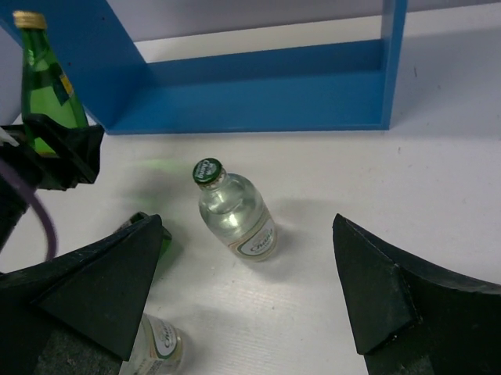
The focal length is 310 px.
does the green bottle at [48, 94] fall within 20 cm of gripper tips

No.

